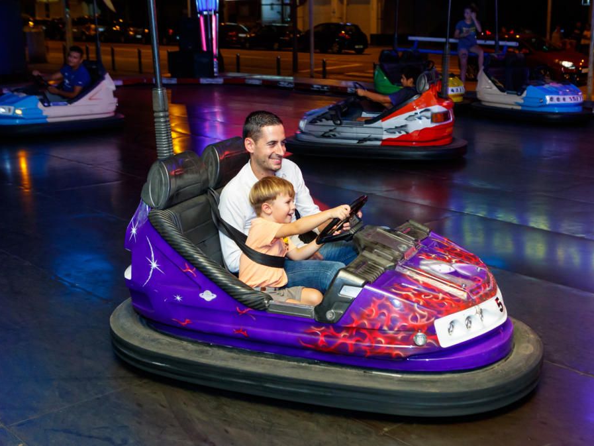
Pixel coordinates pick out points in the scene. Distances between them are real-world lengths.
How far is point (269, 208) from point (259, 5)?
1380 inches

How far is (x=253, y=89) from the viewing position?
1593cm

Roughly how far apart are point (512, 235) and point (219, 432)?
3.23m

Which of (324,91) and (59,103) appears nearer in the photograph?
(59,103)

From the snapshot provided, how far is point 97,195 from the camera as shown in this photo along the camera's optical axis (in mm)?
6925

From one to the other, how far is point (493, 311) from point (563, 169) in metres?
5.17

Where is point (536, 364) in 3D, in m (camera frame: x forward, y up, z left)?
(3.16, -0.57, -0.98)

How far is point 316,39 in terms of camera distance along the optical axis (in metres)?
26.9

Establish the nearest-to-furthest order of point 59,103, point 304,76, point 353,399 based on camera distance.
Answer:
point 353,399, point 59,103, point 304,76

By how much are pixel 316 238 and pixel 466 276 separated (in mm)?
654

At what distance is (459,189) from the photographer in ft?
23.2

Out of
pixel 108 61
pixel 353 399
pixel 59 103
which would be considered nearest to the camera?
pixel 353 399

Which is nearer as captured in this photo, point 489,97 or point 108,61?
point 489,97

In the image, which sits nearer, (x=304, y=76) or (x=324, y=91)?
(x=324, y=91)

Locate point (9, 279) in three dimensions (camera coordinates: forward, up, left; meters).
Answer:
(4.76, -0.35, 1.75)

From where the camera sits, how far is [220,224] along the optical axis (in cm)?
356

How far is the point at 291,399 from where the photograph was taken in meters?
3.11

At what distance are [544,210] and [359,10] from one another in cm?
2758

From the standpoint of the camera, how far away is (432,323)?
2996 millimetres

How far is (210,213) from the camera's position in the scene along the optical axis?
3.72 meters

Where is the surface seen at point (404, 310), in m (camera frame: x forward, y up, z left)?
(3.01, -0.34, -0.42)

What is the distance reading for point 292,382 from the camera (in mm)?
3086

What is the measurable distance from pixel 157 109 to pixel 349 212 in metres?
1.51
